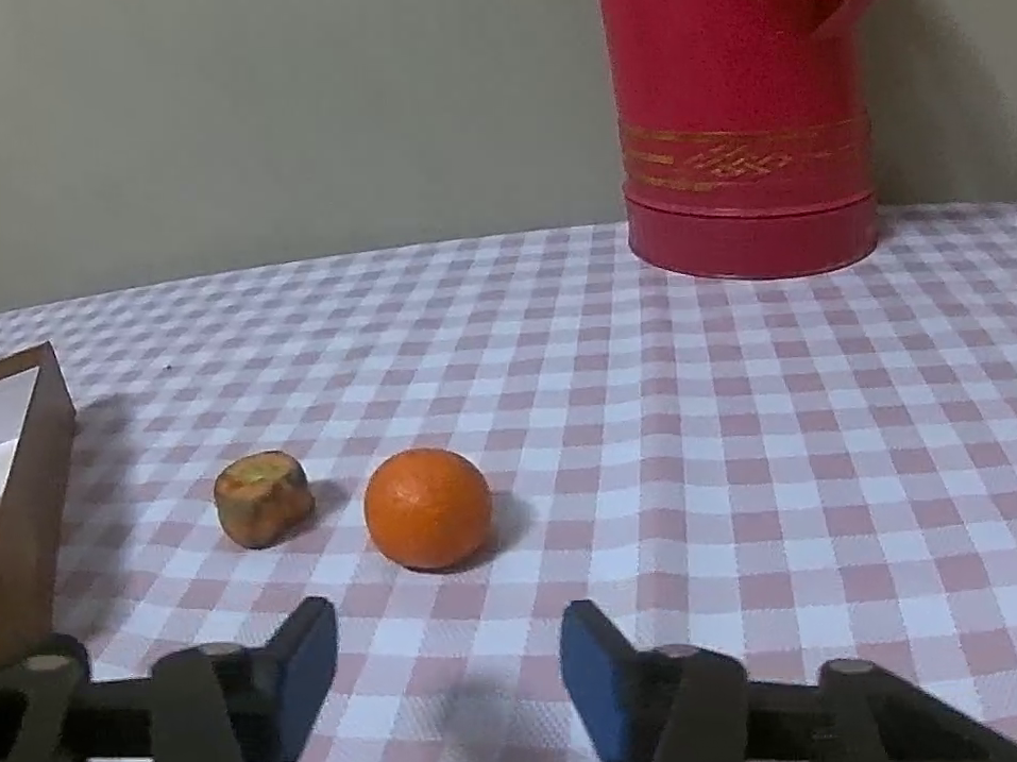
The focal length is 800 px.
**Suppose a calibration error shifted a marker from the whole orange at (429, 502) to the brown fruit at (265, 496). In which direction is the shift, left or right?**
left

**Shifting my gaze from the brown fruit at (265, 496) to the whole orange at (429, 502) in this shot, do my eyes move left or right?**
right

